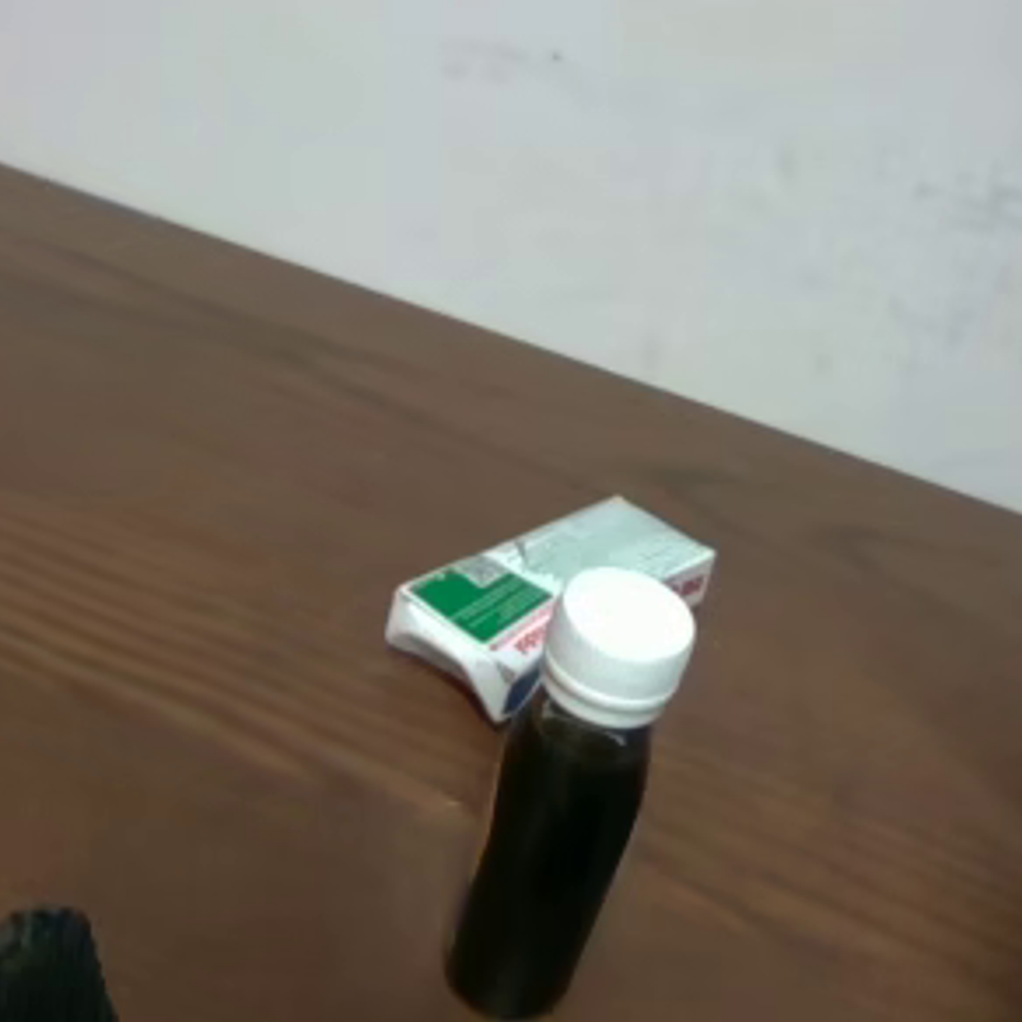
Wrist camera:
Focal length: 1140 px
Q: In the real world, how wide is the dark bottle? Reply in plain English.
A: In reality, the dark bottle is 0.031 m wide.
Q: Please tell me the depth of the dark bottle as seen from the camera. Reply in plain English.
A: The distance between the lens and the dark bottle is 0.230 m.
